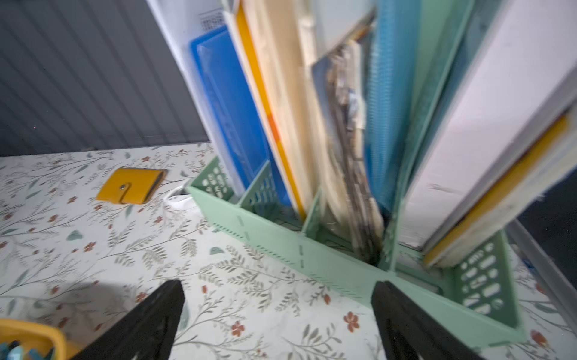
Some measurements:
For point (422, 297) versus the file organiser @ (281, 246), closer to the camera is point (422, 297).
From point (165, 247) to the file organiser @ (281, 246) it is 19.5 cm.
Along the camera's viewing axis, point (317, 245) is 19.5 cm out.
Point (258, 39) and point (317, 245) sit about 17.5 cm from each other.
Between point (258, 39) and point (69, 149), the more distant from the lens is point (69, 149).
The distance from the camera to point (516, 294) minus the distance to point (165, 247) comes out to -16.2 cm.
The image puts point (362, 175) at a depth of 16.9 cm.
